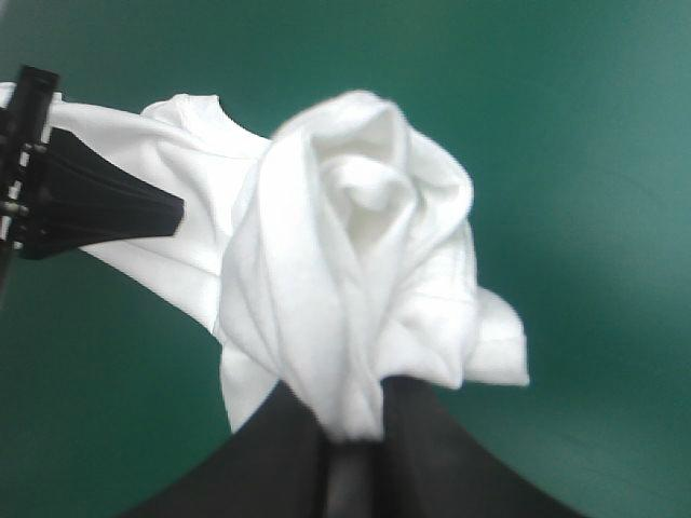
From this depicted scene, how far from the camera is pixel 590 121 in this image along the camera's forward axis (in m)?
0.233

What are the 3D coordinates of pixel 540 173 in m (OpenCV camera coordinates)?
(0.088, -0.027, 0.240)

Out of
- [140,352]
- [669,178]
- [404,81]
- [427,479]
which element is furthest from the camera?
[140,352]

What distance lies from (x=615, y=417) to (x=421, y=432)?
16.9cm

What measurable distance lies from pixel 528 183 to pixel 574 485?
127 mm

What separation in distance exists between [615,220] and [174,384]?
272 mm

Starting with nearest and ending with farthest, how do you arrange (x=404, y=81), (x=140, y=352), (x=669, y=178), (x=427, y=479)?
(x=427, y=479), (x=669, y=178), (x=404, y=81), (x=140, y=352)

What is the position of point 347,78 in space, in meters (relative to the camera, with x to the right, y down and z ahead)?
(0.002, -0.089, 0.304)

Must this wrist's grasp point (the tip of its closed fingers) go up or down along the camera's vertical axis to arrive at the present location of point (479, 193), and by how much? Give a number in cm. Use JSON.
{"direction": "up", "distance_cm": 5.1}

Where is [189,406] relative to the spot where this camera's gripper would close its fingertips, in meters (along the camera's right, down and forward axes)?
(-0.098, 0.075, 0.212)

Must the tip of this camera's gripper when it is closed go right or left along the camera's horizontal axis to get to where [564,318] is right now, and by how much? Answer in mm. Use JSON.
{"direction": "right", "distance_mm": 92}

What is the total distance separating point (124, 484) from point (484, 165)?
307mm

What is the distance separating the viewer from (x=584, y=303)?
0.224 metres

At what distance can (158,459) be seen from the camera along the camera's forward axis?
0.343 m

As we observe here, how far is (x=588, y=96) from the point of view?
234mm

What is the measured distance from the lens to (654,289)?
211 mm

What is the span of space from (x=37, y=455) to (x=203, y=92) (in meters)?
0.303

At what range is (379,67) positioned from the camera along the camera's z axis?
29.4cm

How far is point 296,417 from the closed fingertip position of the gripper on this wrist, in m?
0.040

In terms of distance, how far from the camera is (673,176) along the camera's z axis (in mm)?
213

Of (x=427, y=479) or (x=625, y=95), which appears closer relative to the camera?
(x=427, y=479)

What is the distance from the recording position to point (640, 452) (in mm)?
207

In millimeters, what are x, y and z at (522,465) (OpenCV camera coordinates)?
(76, 99, 230)

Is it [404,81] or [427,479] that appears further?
[404,81]

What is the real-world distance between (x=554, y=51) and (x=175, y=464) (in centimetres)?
31.5

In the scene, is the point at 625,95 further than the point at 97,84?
No

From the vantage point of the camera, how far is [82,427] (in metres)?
0.385
